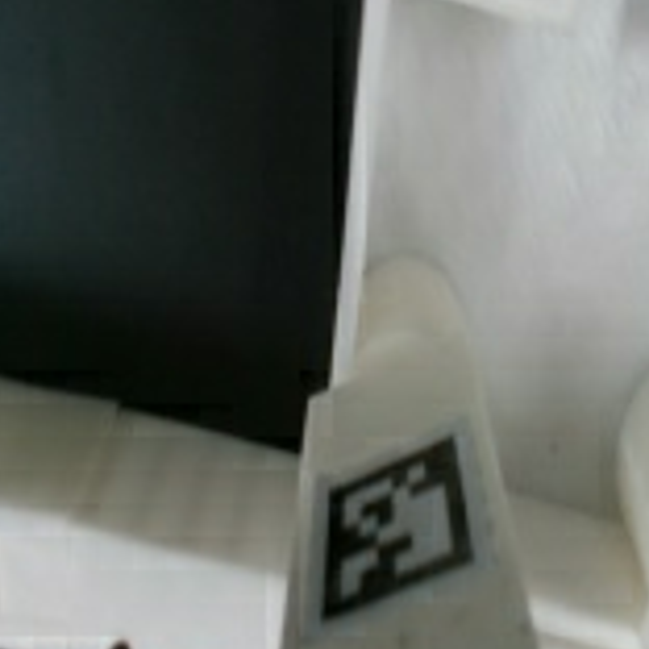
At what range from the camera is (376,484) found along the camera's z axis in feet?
0.318

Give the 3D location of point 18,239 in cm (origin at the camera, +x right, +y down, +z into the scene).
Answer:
(-6.7, -1.1, 15.2)

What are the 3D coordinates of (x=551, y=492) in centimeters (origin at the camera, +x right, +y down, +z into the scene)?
(5.5, 2.3, 15.4)

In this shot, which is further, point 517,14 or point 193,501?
point 193,501

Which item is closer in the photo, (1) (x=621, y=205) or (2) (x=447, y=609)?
(2) (x=447, y=609)

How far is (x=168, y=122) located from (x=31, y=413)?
0.158 feet

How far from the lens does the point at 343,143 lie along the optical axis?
14.2 cm

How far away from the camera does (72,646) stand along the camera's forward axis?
13.9 centimetres

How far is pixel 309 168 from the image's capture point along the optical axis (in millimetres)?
144

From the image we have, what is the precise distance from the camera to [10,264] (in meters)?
0.153

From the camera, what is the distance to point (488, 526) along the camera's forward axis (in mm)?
84

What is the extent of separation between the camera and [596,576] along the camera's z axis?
0.140 meters

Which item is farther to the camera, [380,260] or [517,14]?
[380,260]

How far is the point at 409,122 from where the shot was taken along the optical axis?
0.453 feet

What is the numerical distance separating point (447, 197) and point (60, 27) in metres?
0.083

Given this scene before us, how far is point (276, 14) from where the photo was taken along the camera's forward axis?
13.7cm

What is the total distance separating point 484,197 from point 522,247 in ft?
0.035

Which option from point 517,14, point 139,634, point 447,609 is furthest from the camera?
point 139,634

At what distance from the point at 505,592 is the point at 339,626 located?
2.1 cm

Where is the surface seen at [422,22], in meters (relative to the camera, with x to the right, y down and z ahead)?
(0.020, -0.034, 0.134)

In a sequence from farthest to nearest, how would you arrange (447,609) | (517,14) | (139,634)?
(139,634)
(517,14)
(447,609)

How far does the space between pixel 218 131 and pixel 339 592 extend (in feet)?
0.251
